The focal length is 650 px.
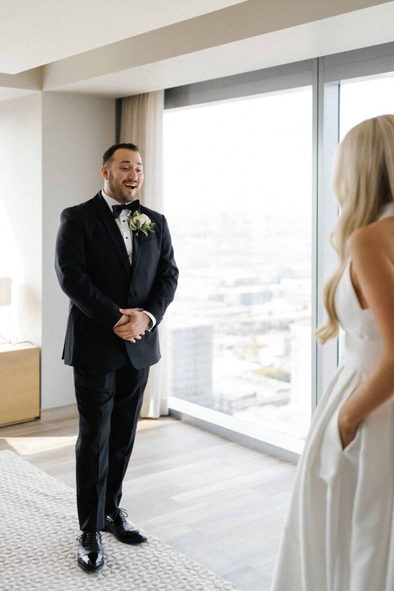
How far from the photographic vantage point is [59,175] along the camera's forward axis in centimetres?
510

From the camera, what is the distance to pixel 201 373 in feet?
17.1

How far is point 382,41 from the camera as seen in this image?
343cm

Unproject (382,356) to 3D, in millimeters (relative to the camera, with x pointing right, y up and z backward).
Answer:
(443, -147, -1554)

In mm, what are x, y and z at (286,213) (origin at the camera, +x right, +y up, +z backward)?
(601, 549, -4348)

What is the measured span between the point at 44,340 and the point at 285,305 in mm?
1947

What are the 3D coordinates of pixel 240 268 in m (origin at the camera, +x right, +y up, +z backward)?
(0.32, 0.20, -4.76)

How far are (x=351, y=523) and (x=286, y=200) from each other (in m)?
2.95

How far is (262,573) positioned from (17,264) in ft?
11.1

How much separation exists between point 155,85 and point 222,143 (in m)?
0.64

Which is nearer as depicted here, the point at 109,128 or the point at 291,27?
the point at 291,27

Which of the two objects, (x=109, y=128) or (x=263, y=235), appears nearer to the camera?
(x=263, y=235)

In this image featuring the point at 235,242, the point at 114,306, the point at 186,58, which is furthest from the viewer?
the point at 235,242

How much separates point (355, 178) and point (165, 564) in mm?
2031

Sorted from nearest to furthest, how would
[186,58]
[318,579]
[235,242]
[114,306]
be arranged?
1. [318,579]
2. [114,306]
3. [186,58]
4. [235,242]

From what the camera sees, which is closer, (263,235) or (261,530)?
(261,530)

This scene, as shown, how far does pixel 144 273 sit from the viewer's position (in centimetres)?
307

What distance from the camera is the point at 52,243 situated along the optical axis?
5.09 m

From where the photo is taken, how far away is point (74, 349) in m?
2.94

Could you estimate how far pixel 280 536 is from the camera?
3199 mm

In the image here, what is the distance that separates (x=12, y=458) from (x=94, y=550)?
159 cm

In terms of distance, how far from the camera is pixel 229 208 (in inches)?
189

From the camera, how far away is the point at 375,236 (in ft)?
5.06
